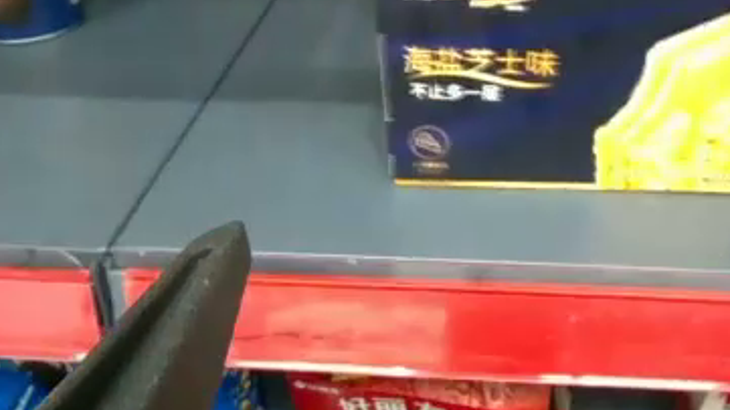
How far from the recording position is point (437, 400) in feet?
1.842

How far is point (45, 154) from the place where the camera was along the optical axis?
35.9cm

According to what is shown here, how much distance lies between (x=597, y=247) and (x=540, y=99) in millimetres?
68

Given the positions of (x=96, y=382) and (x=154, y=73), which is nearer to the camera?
(x=96, y=382)

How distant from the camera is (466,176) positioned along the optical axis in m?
0.309

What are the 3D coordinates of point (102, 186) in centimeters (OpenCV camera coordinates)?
(-12.0, -0.8, 33.2)

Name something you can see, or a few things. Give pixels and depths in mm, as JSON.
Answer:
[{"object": "navy box", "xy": [601, 53], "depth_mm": 265}]

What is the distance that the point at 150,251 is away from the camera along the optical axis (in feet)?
0.954

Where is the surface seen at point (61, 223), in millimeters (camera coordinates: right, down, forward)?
(-130, 9, 311)

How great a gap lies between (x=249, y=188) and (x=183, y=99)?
3.84 inches

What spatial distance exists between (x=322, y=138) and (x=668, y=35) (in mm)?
172

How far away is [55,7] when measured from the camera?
46.2cm

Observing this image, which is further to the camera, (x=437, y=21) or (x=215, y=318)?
(x=437, y=21)

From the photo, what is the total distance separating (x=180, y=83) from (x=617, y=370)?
0.943ft

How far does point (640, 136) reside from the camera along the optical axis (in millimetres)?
286

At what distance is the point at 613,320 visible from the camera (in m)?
0.256

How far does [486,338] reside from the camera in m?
0.267
